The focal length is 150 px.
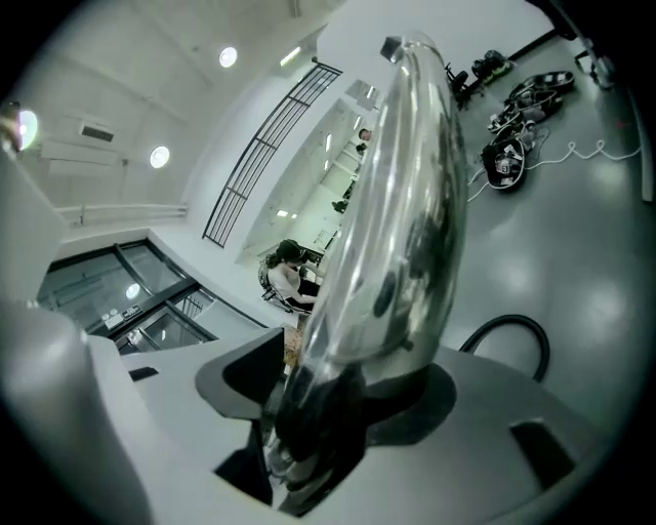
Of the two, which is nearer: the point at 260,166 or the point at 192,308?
the point at 192,308

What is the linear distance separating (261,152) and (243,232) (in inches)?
87.53

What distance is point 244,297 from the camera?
10.417 ft

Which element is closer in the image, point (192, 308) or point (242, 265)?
point (192, 308)

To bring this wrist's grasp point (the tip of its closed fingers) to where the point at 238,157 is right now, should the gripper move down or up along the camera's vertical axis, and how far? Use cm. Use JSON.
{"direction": "up", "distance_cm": 279.9}

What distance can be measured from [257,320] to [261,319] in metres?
0.102

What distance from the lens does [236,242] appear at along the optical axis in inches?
156.18

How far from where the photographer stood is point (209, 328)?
2296 mm

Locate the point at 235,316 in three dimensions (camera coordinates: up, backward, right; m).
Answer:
(-1.260, -2.927, -1.891)

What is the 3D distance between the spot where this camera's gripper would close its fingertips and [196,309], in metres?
3.614

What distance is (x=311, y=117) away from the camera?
3.179 meters

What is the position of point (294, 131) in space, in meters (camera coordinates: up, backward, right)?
(3.202, -3.285, -0.747)

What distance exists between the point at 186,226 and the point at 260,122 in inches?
147.45

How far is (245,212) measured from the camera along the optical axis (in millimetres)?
3795

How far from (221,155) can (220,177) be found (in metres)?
0.684

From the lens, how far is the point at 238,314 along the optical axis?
3.028 m

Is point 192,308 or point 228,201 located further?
point 228,201

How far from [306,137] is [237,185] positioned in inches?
87.68

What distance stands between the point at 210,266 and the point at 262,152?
3.220 meters

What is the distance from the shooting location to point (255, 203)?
373.6cm

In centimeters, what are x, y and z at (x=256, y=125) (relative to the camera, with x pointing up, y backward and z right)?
(364.3, -331.8, -185.8)

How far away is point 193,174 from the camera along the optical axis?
11.595ft

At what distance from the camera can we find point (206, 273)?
2.978m

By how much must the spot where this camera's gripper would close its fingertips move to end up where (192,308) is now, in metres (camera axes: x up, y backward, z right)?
(-0.955, -2.335, -2.601)
